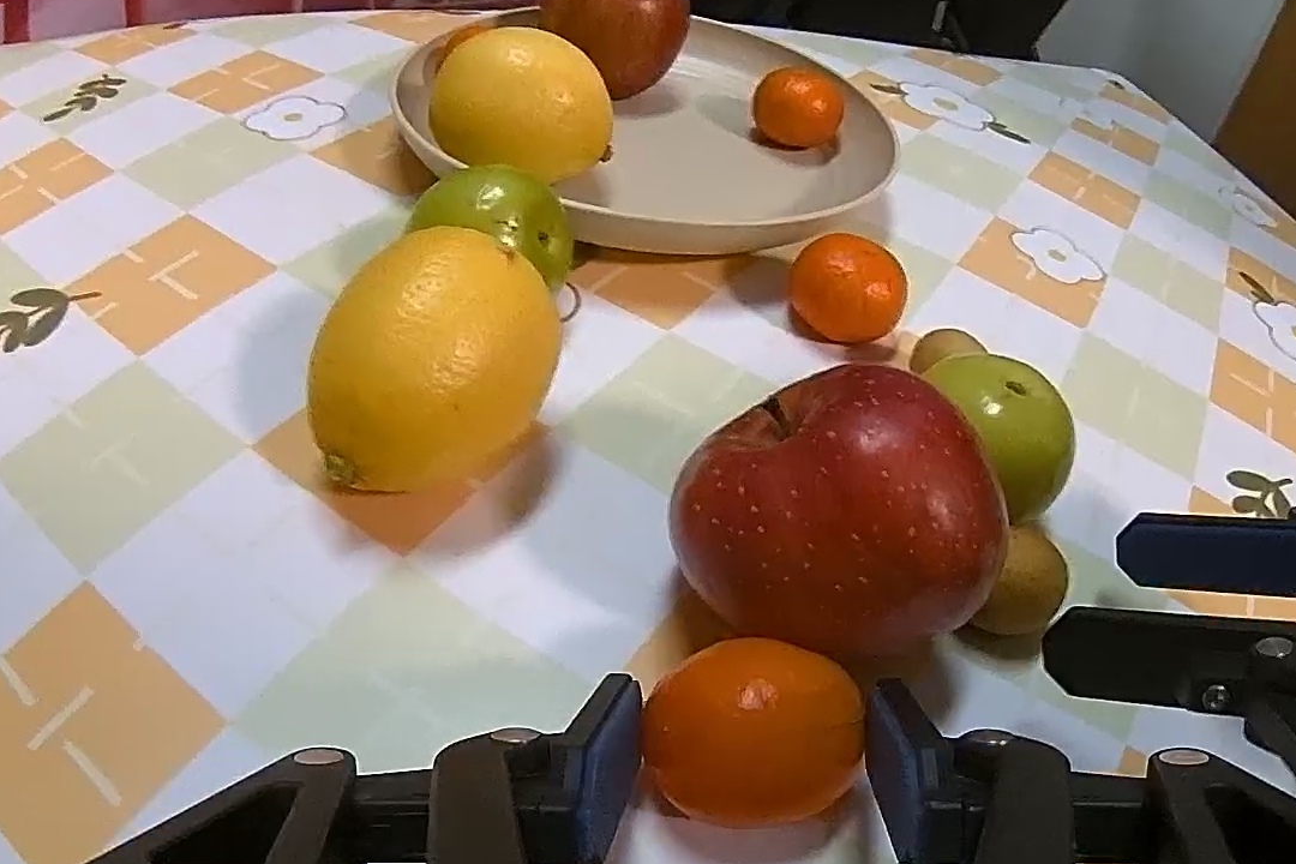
> If a robot that mixes up left and right were told to grab the one on the right in this view, which of the apple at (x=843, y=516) or the green fruit at (x=503, y=203) would it grab?
A. the apple
B. the green fruit
B. the green fruit
> To guide a person at the camera from the green fruit at (x=503, y=203) to the apple, do I say go right or left?
A. right
B. left
A. right
